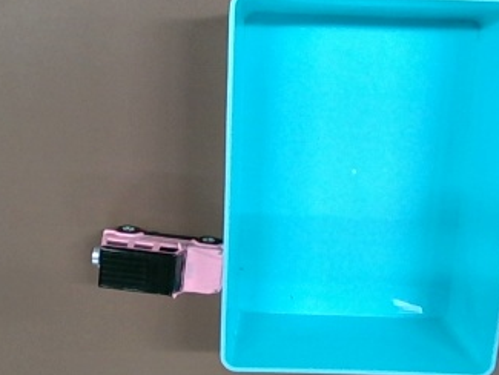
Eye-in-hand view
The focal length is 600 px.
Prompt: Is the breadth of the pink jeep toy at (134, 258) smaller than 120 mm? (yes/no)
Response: yes

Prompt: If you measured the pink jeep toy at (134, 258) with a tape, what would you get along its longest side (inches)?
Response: around 4.8 in

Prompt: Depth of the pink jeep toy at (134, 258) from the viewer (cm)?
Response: around 54.6 cm

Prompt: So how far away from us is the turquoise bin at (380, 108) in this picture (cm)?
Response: around 56.1 cm

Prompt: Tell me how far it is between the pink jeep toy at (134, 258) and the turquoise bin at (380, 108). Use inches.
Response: around 10.6 in

